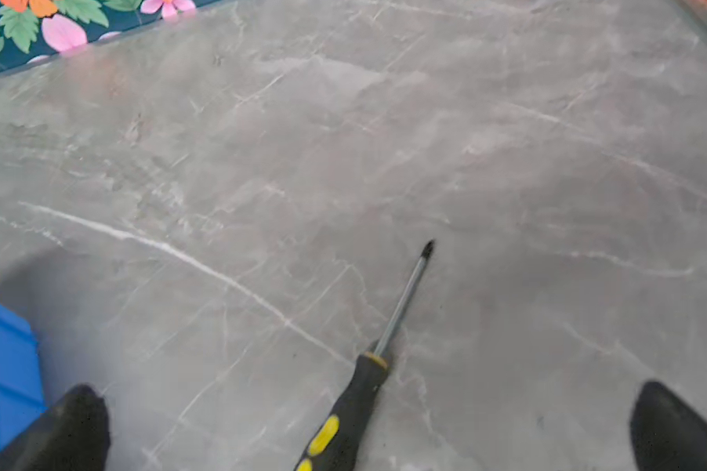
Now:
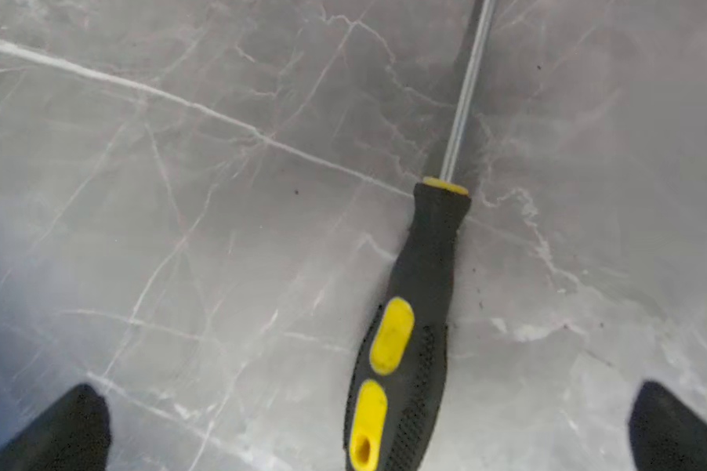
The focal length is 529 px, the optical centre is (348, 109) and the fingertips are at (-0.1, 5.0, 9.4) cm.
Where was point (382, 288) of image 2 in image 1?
[326, 415]
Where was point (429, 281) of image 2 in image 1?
[352, 407]
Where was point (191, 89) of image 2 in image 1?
[254, 286]
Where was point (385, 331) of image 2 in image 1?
[321, 433]
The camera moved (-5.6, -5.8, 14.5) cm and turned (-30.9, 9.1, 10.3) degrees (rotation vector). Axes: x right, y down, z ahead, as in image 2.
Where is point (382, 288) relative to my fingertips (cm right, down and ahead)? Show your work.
In image 1: (326, 415)
Lens distortion: small, but non-square pixels can throw off triangulation
Depth ≈ 17.0 cm
Right of the camera ≈ 1.1 cm
Down from the camera ≈ 5.4 cm
Offset = (right, down, depth) − fingertips = (1.1, 5.4, 17.0) − (-0.1, 5.0, 9.4) = (1.2, 0.4, 7.6) cm
Between the fingers? no
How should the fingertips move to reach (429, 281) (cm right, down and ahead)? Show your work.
In image 1: (352, 407)
Lens distortion: small, but non-square pixels can throw off triangulation
Depth ≈ 15.2 cm
Right of the camera ≈ 2.3 cm
Down from the camera ≈ 4.7 cm
Offset = (right, down, depth) − fingertips = (2.3, 4.7, 15.2) − (-0.1, 5.0, 9.4) = (2.4, -0.3, 5.8) cm
Between the fingers? no
